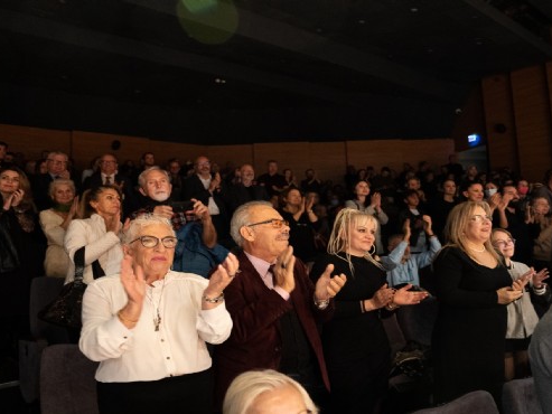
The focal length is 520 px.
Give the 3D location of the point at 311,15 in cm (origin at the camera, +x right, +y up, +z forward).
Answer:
(54, 289, 779)

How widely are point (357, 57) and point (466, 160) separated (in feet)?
12.0

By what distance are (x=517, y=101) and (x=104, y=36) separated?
291 inches

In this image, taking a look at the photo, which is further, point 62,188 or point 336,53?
point 336,53

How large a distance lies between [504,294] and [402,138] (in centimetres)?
967

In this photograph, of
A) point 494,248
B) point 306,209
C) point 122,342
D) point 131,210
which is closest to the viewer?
point 122,342

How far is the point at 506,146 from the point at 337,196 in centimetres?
426

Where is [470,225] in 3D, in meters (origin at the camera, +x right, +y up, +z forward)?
(0.92, -0.09, 2.41)

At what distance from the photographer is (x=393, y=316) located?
3.30 metres

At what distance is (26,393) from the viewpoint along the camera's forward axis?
99.7 inches

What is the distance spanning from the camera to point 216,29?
25.9 feet

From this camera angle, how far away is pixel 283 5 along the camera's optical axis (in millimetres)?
7485

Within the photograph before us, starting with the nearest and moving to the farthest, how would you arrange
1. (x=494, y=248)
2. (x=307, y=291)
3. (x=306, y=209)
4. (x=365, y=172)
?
(x=307, y=291) → (x=494, y=248) → (x=306, y=209) → (x=365, y=172)

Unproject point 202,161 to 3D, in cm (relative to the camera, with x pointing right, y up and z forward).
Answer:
(-69, 43, 494)

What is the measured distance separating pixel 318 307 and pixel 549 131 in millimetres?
8696

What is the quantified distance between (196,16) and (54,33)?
2.06 m

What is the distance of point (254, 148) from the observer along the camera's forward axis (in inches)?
427

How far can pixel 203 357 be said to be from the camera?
1.75m

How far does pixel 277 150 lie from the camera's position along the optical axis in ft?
35.6

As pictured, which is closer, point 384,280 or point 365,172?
point 384,280

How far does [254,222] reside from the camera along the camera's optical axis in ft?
6.60

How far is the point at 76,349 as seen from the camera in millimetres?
2099
